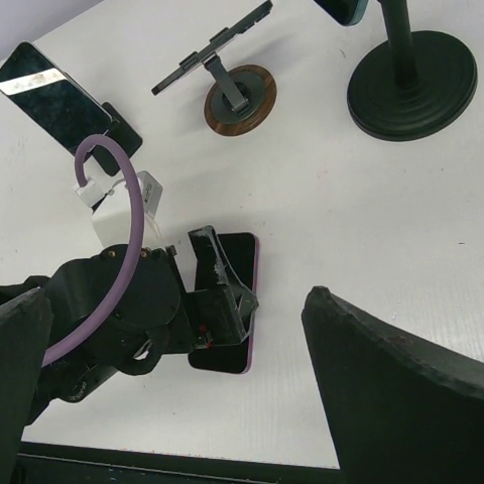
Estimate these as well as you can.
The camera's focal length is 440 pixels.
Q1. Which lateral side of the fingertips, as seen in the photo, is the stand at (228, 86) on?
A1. right

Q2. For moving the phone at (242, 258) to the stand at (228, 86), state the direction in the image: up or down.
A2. up

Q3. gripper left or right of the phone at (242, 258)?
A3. left

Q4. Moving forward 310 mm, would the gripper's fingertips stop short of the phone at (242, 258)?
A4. Nope.

